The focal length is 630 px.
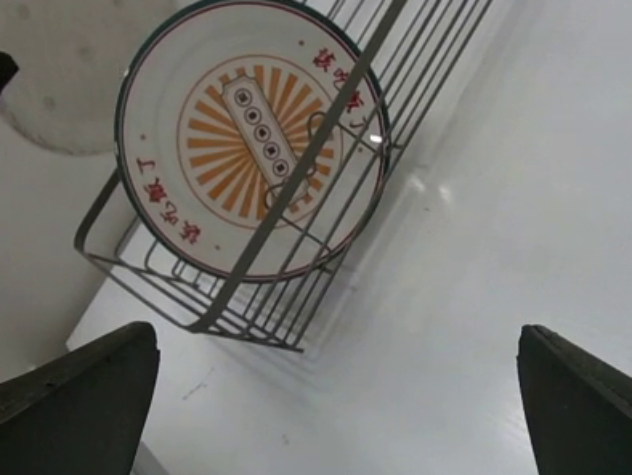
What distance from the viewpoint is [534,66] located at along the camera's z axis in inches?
18.02

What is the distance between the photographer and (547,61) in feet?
1.479

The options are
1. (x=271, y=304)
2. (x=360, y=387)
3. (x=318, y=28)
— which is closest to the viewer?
(x=360, y=387)

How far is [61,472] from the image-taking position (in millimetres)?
104

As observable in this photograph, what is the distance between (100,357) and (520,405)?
11.00 inches

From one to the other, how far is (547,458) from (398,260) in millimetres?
337

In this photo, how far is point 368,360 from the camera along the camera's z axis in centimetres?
43.0

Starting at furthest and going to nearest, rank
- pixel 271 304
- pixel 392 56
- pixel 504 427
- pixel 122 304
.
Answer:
pixel 122 304 → pixel 392 56 → pixel 271 304 → pixel 504 427

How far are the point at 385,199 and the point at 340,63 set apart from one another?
0.357 feet

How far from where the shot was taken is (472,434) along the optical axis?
353mm

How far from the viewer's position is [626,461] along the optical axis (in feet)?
0.276

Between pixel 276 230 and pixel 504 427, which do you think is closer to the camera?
pixel 504 427

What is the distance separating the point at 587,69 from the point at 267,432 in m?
0.343

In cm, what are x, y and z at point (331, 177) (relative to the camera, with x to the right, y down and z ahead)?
(1.2, -4.4, 47.0)

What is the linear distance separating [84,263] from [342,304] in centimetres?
40.4

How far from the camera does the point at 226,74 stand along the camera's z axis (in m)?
0.440

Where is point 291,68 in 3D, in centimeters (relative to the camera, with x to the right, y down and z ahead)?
(-1.7, -12.1, 45.7)

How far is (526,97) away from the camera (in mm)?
448

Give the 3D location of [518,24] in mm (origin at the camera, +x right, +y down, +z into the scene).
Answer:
(160, -168, 490)

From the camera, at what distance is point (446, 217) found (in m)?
0.445

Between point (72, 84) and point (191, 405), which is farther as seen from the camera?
point (191, 405)

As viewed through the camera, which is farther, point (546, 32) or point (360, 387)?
point (546, 32)

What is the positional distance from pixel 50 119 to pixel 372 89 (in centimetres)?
23.4
